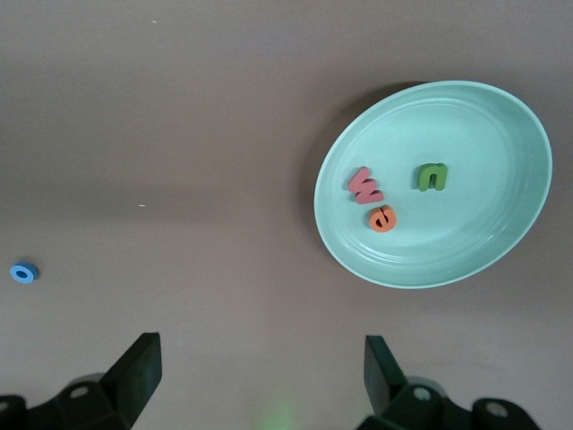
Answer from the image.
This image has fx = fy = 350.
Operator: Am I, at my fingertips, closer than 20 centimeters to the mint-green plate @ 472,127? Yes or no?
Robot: No.
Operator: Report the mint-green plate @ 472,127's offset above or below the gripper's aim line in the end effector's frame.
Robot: 11.8 centimeters up.
